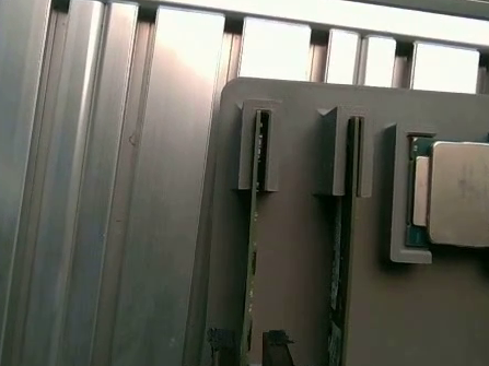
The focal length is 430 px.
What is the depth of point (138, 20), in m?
0.202
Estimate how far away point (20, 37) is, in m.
0.197
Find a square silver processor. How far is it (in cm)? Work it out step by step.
Pixel: (474, 179)
Edge pixels: (472, 245), (477, 143)
Span in pixels = √((477 − 472)² + (245 − 143)²) = 102 px
Physical span ≈ 4.3 cm
Depth = focal length × physical span ÷ span in pixels = 430 × 4.3 ÷ 102 = 18.1 cm
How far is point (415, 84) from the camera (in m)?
0.200
